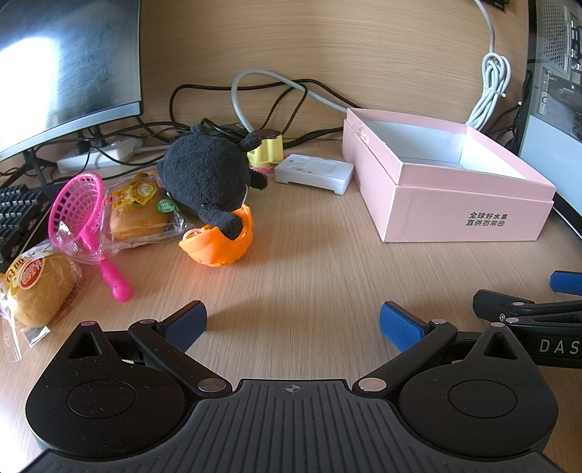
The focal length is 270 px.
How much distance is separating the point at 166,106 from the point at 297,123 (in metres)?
0.221

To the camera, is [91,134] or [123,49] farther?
[91,134]

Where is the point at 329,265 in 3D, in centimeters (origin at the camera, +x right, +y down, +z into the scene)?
(2.7, 1.9, 19.5)

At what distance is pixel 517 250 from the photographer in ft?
0.670

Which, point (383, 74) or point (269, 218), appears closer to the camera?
point (269, 218)

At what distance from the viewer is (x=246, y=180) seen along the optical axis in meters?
0.214

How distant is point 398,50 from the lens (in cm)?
29.9

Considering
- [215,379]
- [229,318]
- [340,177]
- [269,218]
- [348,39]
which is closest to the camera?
[215,379]

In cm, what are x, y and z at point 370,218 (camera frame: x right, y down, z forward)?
(7.2, -1.9, 24.3)

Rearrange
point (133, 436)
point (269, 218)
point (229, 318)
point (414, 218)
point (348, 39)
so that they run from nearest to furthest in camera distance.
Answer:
point (133, 436), point (229, 318), point (414, 218), point (269, 218), point (348, 39)

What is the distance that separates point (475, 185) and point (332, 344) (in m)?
0.166

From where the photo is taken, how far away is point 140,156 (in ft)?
1.208

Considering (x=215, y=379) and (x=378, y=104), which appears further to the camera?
(x=378, y=104)

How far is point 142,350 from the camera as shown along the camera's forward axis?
73 mm

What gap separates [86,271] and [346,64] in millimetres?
402

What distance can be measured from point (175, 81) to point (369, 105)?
1.004 feet

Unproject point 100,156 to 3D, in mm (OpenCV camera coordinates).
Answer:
(-321, -137, 358)

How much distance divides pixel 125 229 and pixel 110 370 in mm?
159

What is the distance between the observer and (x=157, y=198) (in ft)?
0.666

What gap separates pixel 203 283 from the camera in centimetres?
18.1

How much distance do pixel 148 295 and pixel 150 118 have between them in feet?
1.184

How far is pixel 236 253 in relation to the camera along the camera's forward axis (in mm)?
187

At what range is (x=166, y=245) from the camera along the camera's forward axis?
0.697 feet
